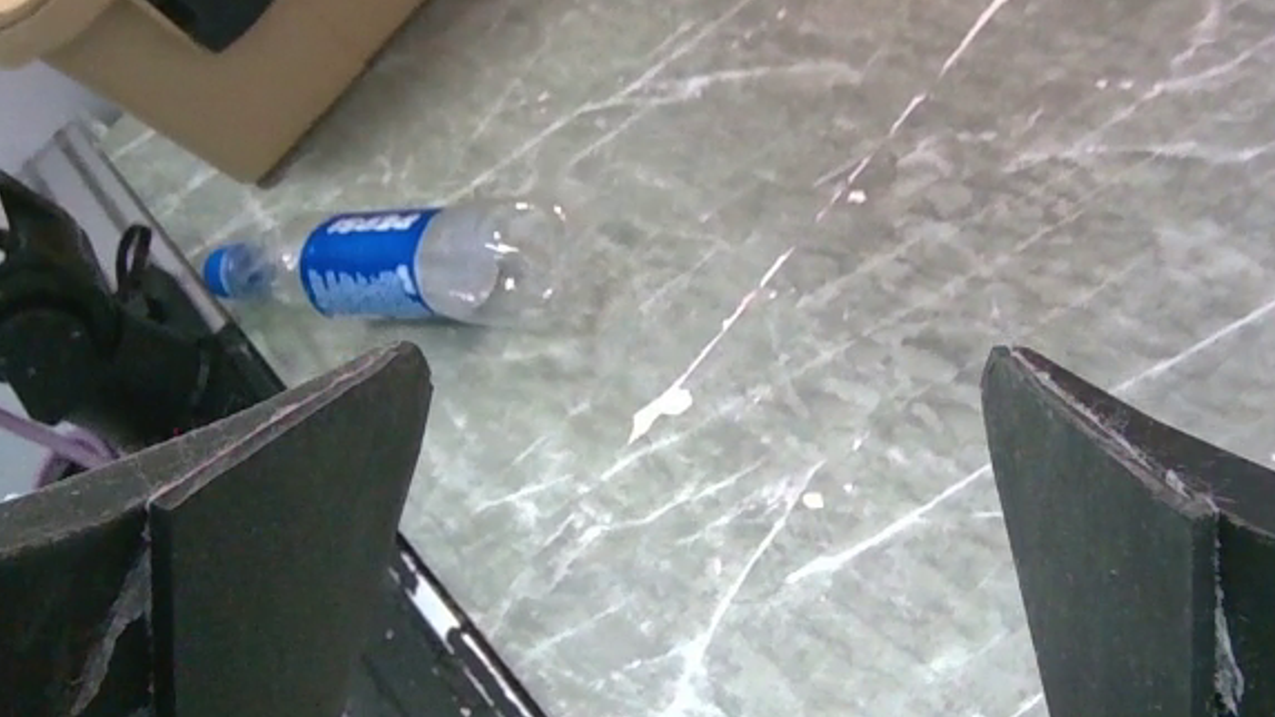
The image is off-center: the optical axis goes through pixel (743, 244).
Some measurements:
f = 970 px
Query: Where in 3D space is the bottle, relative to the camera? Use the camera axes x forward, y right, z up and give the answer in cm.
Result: (44.3, -13.0, -0.8)
